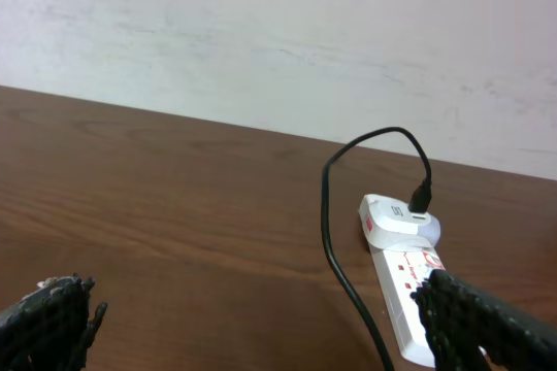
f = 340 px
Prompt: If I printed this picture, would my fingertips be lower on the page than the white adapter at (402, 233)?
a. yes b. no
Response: a

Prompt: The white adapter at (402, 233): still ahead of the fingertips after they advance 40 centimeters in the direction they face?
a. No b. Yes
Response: a

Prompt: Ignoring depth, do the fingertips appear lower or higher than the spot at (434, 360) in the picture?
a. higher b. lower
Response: a

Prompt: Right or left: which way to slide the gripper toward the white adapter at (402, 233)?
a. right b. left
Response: a

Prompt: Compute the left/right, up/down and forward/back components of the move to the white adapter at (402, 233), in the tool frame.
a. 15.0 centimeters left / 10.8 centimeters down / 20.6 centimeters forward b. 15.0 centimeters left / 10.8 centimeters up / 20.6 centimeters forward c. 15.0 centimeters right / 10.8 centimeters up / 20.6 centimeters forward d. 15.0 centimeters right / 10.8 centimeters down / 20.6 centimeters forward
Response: d

